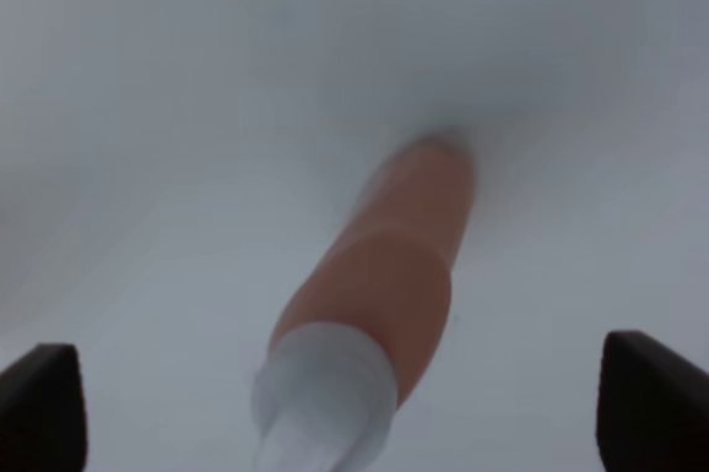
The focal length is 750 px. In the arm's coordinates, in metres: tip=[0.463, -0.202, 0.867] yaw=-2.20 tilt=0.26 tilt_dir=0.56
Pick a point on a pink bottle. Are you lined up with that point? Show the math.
Pink bottle: pixel (358, 331)
Where the gripper would land: (385, 231)
Gap right in the picture ≈ 0.000 m
Gap up in the picture ≈ -0.009 m
Picture right, in the arm's axes = (cos(yaw), sin(yaw)) = (cos(-2.20), sin(-2.20)) = (-0.589, -0.808)
Picture up, in the arm's axes = (-sin(yaw), cos(yaw)) = (0.808, -0.589)
Move = gap right * picture right + gap up * picture up = 0.000 * (-0.589, -0.808) + (-0.009) * (0.808, -0.589) = (-0.007, 0.005) m
New position = tip + move = (0.463, -0.202) + (-0.007, 0.005) = (0.456, -0.197) m
Length of the move = sqrt((-0.007)^2 + 0.005^2) = 0.009 m
Lined up (within 0.02 m)? 0.009 < 0.02, so yes
